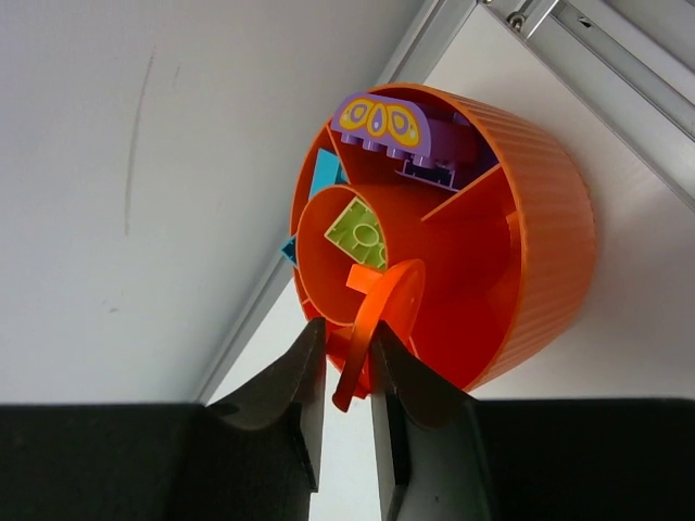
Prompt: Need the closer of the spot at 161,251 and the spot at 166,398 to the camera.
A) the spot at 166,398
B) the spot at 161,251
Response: B

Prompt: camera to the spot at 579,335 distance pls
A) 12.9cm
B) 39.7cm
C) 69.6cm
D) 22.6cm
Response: D

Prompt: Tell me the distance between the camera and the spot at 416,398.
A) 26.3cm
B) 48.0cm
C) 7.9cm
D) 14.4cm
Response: C

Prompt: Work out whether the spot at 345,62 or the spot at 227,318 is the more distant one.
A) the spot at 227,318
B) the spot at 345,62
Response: A

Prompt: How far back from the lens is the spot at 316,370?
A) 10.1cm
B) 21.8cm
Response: A

